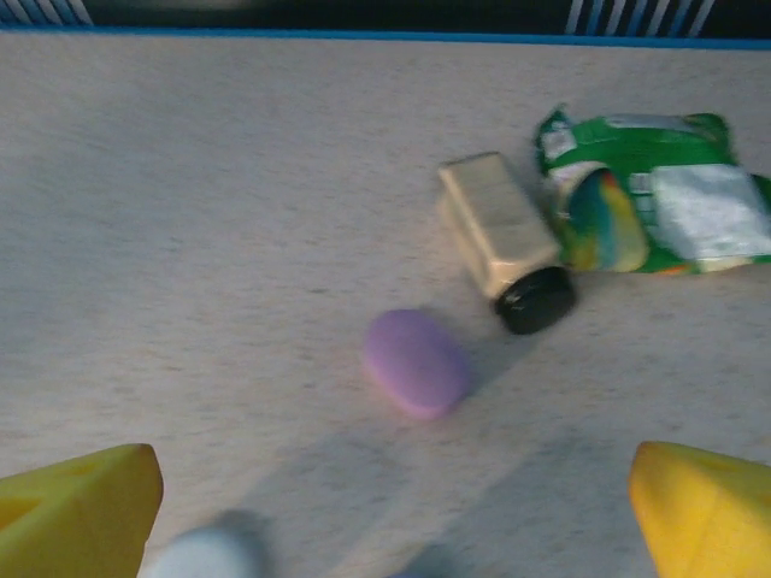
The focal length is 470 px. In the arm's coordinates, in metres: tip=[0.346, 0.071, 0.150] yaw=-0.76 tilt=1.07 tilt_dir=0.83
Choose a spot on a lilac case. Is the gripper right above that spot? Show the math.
Lilac case: pixel (417, 361)
Spot straight below the gripper: (405, 554)
Gap right in the picture ~ 0.008 m
Gap up in the picture ~ 0.081 m
Picture right, in the arm's axes = (cos(yaw), sin(yaw)) = (cos(-0.76), sin(-0.76)) = (0.725, -0.689)
Picture up, in the arm's axes = (-sin(yaw), cos(yaw)) = (0.689, 0.725)
Move = gap right * picture right + gap up * picture up = 0.008 * (0.725, -0.689) + 0.081 * (0.689, 0.725) = (0.062, 0.053) m
Target = tip + move = (0.346, 0.071) + (0.062, 0.053) = (0.408, 0.124) m
Distance to move = sqrt(0.062**2 + 0.053**2) = 0.082 m
Lined up (within 0.02 m)? 0.082 >= 0.02, so no
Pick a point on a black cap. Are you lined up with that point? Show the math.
Black cap: pixel (536, 301)
Spot straight below the gripper: (405, 554)
Gap right in the picture ~ 0.069 m
Gap up in the picture ~ 0.108 m
Picture right, in the arm's axes = (cos(yaw), sin(yaw)) = (cos(-0.76), sin(-0.76)) = (0.725, -0.689)
Picture up, in the arm's axes = (-sin(yaw), cos(yaw)) = (0.689, 0.725)
Move = gap right * picture right + gap up * picture up = 0.069 * (0.725, -0.689) + 0.108 * (0.689, 0.725) = (0.124, 0.031) m
Target = tip + move = (0.346, 0.071) + (0.124, 0.031) = (0.470, 0.102) m
Distance to move = sqrt(0.124**2 + 0.031**2) = 0.128 m
Lined up (within 0.02 m)? 0.128 >= 0.02, so no
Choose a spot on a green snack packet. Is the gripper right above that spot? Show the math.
Green snack packet: pixel (649, 206)
Spot straight below the gripper: (405, 554)
Gap right in the picture ~ 0.150 m
Gap up in the picture ~ 0.177 m
Picture right, in the arm's axes = (cos(yaw), sin(yaw)) = (cos(-0.76), sin(-0.76)) = (0.725, -0.689)
Picture up, in the arm's axes = (-sin(yaw), cos(yaw)) = (0.689, 0.725)
Move = gap right * picture right + gap up * picture up = 0.150 * (0.725, -0.689) + 0.177 * (0.689, 0.725) = (0.231, 0.025) m
Target = tip + move = (0.346, 0.071) + (0.231, 0.025) = (0.577, 0.096) m
Distance to move = sqrt(0.231**2 + 0.025**2) = 0.232 m
Lined up (within 0.02 m)? 0.232 >= 0.02, so no
